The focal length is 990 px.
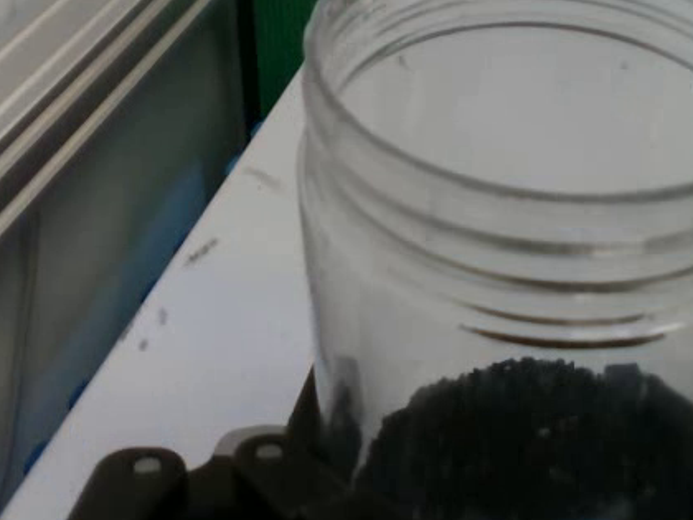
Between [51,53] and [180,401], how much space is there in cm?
27.3

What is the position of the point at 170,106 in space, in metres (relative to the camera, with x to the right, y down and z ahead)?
(-0.149, -0.130, 0.836)

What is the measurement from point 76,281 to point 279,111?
339 mm

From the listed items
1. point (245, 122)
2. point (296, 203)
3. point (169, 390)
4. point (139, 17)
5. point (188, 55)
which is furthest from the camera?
point (245, 122)

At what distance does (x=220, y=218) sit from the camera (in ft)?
1.401

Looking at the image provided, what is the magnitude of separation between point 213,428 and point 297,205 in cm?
12.2

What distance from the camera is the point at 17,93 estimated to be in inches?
20.37

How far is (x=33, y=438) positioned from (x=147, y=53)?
0.326m

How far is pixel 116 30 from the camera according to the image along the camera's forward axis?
22.60 inches

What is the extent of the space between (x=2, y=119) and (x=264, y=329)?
0.212m

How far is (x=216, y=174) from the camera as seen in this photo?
0.977 meters

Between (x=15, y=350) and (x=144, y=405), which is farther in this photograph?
(x=15, y=350)

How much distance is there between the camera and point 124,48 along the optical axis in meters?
0.580

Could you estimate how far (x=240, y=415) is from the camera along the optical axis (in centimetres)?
35.1

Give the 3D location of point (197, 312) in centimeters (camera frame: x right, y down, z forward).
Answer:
(-5.8, 2.1, 38.7)

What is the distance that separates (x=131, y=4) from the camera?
588 millimetres

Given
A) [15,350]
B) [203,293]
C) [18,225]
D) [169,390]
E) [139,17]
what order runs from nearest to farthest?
[169,390] < [203,293] < [18,225] < [139,17] < [15,350]

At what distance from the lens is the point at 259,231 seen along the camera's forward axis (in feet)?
1.382

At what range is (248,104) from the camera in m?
0.938

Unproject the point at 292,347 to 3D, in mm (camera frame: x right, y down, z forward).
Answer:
(-20, 33, 374)

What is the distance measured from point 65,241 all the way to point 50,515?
431mm

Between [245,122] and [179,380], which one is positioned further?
[245,122]

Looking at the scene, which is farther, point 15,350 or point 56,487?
point 15,350
